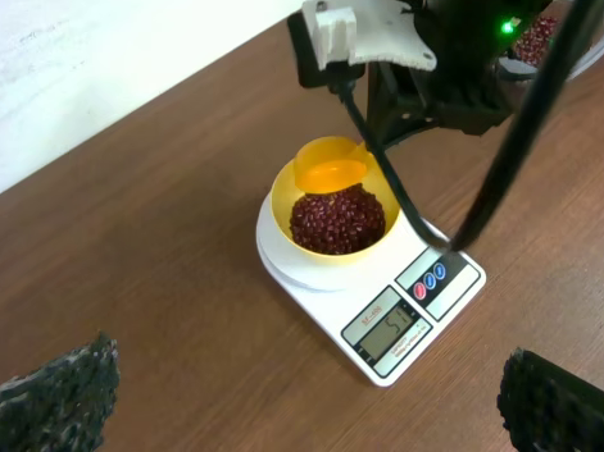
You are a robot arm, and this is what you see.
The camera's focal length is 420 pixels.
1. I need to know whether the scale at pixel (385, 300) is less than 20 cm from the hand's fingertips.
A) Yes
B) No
B) No
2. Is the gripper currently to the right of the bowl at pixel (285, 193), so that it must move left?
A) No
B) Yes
B) Yes
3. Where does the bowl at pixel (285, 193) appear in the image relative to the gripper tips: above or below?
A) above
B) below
A) above
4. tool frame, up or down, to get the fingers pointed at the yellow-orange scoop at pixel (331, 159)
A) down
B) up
A) down
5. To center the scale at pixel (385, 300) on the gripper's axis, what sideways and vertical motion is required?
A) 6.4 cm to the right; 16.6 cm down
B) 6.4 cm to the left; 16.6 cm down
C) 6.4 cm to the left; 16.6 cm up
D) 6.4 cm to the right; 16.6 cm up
A) 6.4 cm to the right; 16.6 cm down
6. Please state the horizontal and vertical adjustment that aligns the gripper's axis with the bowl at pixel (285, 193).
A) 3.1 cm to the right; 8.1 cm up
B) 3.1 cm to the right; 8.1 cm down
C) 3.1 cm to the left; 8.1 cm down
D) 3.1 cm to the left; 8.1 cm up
C) 3.1 cm to the left; 8.1 cm down
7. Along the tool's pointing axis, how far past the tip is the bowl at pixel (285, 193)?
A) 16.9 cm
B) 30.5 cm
B) 30.5 cm
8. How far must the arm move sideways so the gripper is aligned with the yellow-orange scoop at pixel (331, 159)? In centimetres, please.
1.3 cm to the right
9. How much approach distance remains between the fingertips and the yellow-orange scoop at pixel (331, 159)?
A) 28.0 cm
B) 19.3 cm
A) 28.0 cm
